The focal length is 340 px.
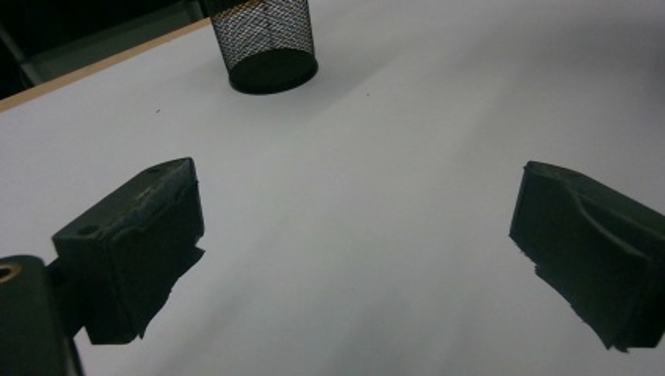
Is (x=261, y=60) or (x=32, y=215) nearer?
(x=32, y=215)

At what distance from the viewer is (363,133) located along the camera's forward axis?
0.236m

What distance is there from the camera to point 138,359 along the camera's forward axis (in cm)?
13.8

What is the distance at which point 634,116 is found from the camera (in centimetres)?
22.1

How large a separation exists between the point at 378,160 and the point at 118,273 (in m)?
0.169

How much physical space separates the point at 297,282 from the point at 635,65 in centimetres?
31.4

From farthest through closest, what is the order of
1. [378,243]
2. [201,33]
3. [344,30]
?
[201,33]
[344,30]
[378,243]

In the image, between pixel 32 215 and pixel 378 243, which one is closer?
pixel 378 243

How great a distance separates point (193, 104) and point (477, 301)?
0.264 metres

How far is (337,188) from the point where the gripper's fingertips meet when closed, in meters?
0.088

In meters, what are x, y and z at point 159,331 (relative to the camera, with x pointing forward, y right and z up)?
(0.146, -0.075, -0.062)

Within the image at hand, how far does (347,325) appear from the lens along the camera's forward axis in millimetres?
140

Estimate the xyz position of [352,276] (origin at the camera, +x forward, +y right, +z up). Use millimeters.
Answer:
(157, 9, -41)

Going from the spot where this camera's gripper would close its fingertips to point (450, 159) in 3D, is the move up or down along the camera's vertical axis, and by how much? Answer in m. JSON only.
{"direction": "up", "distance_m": 0.020}

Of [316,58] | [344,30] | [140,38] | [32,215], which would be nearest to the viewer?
[32,215]

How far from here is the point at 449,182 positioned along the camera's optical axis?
0.194 m

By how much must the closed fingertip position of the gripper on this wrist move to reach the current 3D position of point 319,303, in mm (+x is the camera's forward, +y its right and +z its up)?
(37, -16, -48)

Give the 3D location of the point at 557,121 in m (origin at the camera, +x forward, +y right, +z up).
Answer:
(0.225, 0.150, 0.045)

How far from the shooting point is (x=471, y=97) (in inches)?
10.10

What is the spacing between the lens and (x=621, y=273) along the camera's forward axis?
2.35 inches

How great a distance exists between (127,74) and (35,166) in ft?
0.500

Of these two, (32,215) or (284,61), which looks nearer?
(32,215)

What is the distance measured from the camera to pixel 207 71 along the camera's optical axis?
1.119 feet

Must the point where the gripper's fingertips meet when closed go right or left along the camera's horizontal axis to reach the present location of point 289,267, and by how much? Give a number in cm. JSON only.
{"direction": "left", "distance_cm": 3.1}

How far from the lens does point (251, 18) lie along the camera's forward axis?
26.1cm

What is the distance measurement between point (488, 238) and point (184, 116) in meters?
0.243

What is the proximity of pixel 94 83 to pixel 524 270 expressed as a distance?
412 mm
